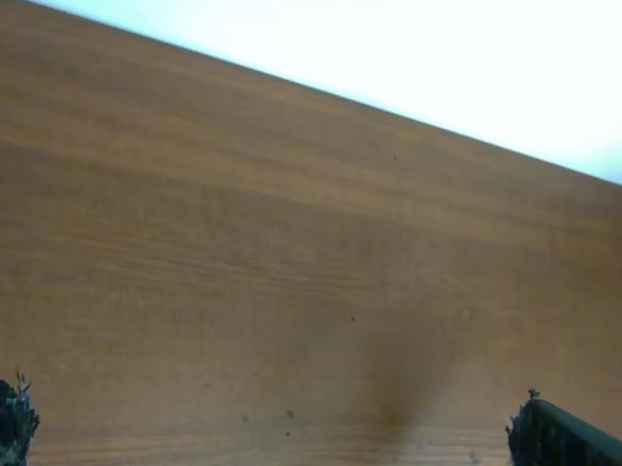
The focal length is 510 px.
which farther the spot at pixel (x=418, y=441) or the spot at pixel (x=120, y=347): spot at pixel (x=418, y=441)
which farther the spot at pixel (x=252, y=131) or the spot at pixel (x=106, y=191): spot at pixel (x=252, y=131)
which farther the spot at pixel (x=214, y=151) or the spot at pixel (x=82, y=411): spot at pixel (x=214, y=151)
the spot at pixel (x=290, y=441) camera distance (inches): 19
